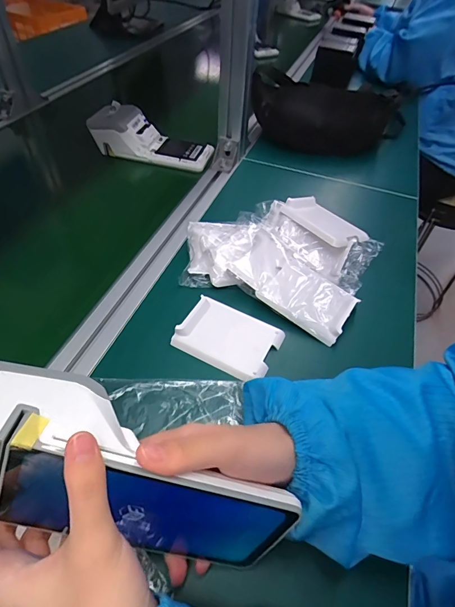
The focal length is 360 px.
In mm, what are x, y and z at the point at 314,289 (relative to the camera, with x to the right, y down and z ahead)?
(94, -16, 392)

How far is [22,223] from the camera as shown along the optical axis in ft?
3.659

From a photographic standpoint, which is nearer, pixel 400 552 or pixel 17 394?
pixel 17 394

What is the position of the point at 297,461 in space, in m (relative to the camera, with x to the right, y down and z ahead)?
(0.044, 0.098, 0.226)

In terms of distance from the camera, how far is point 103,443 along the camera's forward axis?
195 mm

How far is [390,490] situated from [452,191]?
113.4cm

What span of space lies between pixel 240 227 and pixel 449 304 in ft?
4.287

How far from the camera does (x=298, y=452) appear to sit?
226mm

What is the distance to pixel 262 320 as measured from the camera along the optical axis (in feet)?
1.314

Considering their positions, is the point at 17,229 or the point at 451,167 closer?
the point at 451,167

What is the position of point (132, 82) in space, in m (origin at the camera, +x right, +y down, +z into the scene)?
(-0.359, -0.839, 1.373)

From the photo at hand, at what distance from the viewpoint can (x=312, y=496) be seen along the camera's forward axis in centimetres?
22.3

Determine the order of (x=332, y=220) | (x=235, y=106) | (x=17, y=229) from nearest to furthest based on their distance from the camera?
1. (x=332, y=220)
2. (x=235, y=106)
3. (x=17, y=229)

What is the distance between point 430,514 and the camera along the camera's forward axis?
241 millimetres

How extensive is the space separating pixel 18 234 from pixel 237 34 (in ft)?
3.060

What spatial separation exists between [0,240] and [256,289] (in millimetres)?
1091

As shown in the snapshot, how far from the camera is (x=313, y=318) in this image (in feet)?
1.266

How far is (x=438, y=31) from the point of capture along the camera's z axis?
2.717 ft

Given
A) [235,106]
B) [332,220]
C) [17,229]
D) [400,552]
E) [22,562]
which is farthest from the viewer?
[17,229]

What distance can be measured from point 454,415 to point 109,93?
4.726 ft

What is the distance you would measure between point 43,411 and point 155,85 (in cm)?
159.7

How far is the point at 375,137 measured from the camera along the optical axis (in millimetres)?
773

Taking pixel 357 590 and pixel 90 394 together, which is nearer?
pixel 90 394
